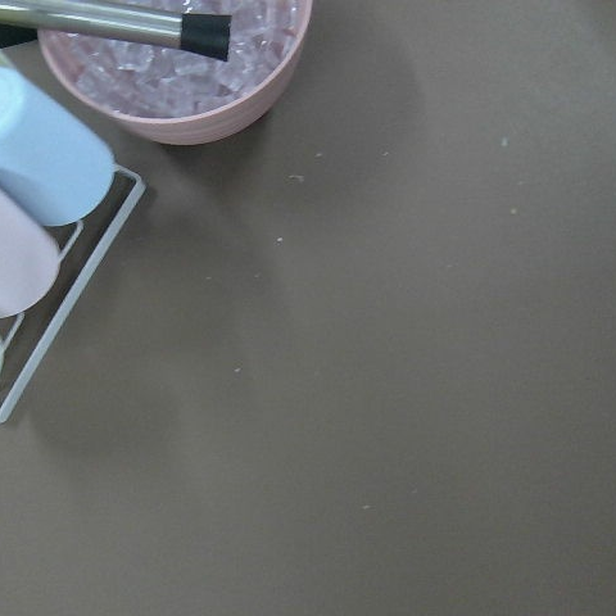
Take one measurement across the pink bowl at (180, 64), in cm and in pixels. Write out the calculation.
Real size ≈ 18.0 cm
Edge pixels: (51, 72), (293, 72)
Size in the image = 293 − 51 = 242 px
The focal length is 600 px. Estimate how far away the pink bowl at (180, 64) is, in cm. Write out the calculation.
Distance from the camera = focal length × real size / size in the image = 600 × 18.0 / 242 = 44.6 cm
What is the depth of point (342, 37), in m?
0.51
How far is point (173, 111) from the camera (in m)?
0.48
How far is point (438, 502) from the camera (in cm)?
41.7
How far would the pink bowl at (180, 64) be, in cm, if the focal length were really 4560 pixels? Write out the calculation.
Distance from the camera = focal length × real size / size in the image = 4560 × 18.0 / 242 = 339.2 cm
